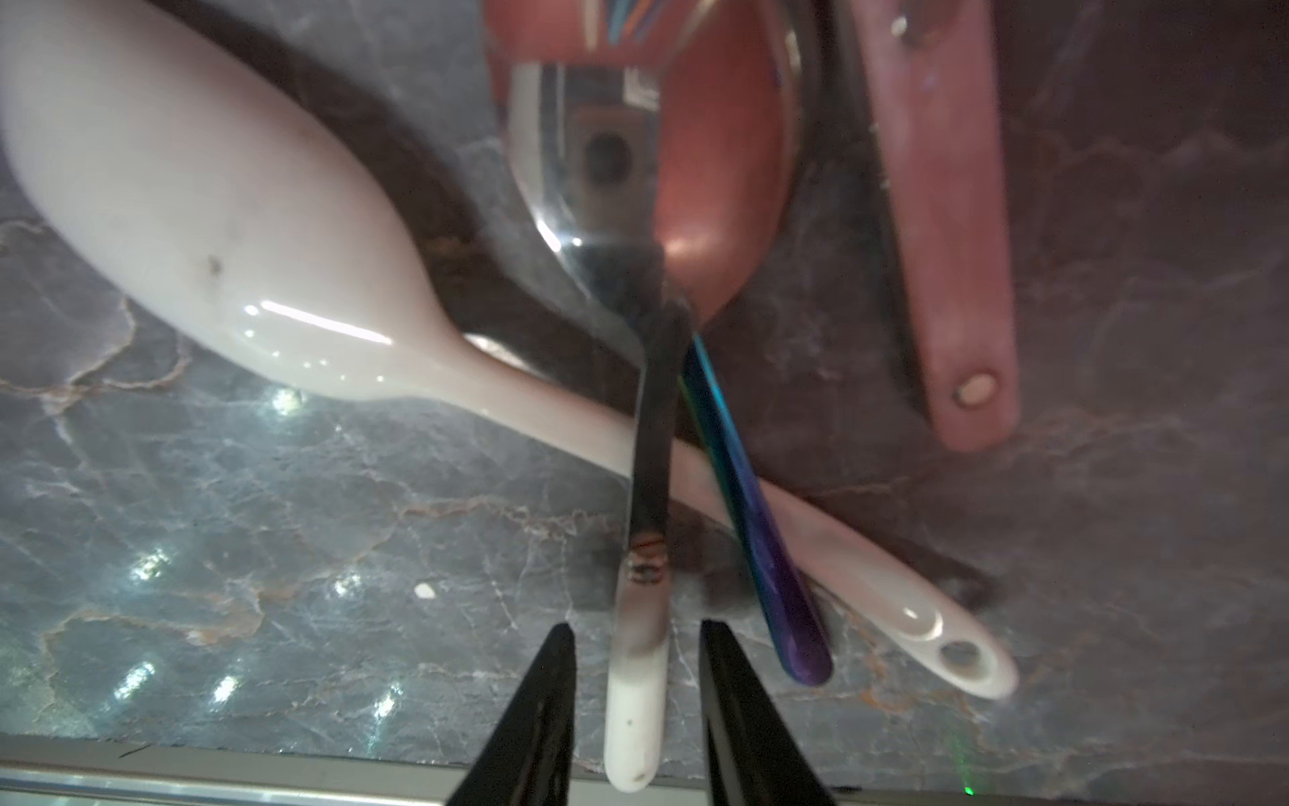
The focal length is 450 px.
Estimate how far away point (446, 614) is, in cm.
11.0
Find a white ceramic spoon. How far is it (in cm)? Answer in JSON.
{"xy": [190, 180], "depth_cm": 5.2}
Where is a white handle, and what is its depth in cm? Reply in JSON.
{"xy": [638, 653], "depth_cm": 9.3}
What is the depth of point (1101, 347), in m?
0.072
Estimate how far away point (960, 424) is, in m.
0.071
